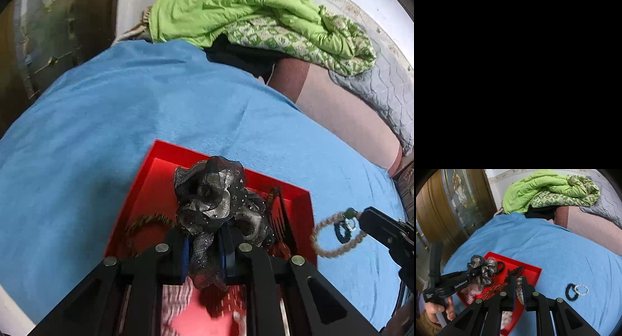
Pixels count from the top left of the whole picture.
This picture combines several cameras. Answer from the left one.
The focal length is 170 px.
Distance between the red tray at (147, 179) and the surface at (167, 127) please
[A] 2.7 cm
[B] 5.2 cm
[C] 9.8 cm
[C] 9.8 cm

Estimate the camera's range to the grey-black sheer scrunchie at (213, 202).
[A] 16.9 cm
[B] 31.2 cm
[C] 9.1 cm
[C] 9.1 cm

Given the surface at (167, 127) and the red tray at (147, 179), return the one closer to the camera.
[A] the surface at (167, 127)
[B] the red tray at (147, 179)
[B] the red tray at (147, 179)

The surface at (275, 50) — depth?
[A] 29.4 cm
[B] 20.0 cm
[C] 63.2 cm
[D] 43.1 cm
[D] 43.1 cm

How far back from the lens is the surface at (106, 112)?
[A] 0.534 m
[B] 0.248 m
[B] 0.248 m

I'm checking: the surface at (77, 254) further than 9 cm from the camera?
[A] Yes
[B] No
[A] Yes

